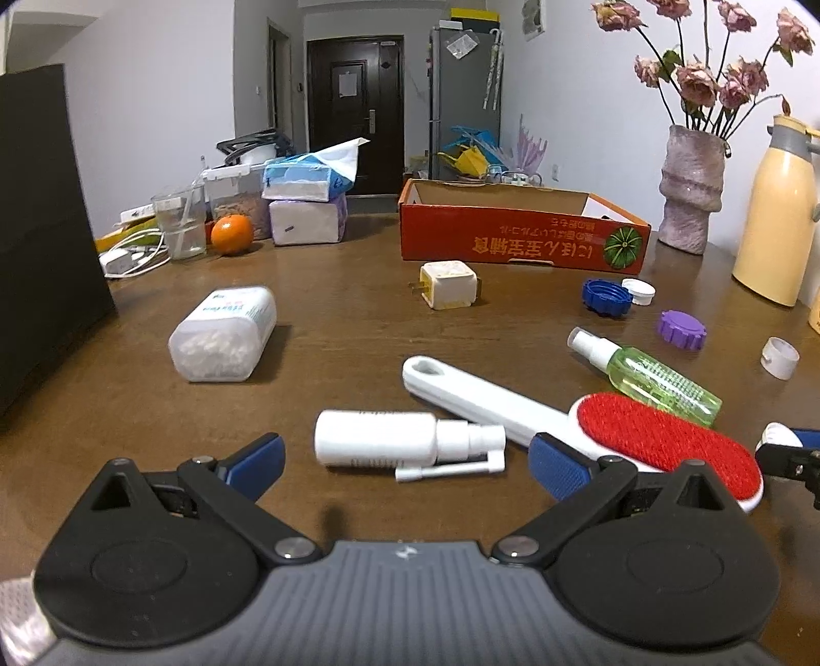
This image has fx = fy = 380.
Trading the positions of the cream cube located at x=448, y=283 and the vase, which of them, the cream cube located at x=448, y=283 or the vase, moves to the right?
Answer: the cream cube
If the image is read out row by row starting from the top, is the vase reached after the cream cube located at x=448, y=283?
Answer: no
With pixel x growing to the right, is the x of the vase minus the x of the white bottle located at x=408, y=442 positive or negative?
Answer: positive
If the picture were flipped upside down, would the vase be above the cream cube located at x=448, y=283?
Answer: no
If the camera moved only as far as the cream cube located at x=448, y=283 is away, would it still fall short of the white bottle located at x=408, y=442?
Answer: no
